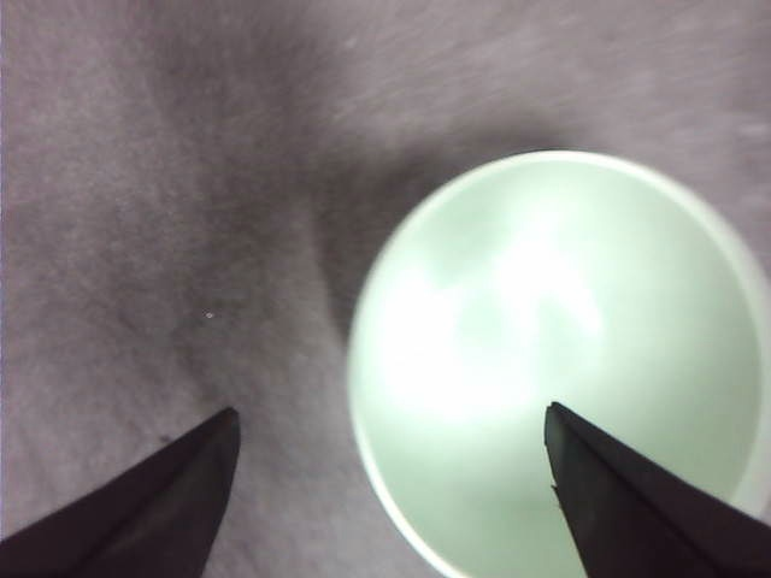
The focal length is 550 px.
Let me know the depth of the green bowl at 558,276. 21.2 centimeters.
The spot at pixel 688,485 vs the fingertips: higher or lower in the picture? Lower.
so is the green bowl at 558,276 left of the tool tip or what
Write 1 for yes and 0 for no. 0
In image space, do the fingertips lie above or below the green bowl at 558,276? Below.
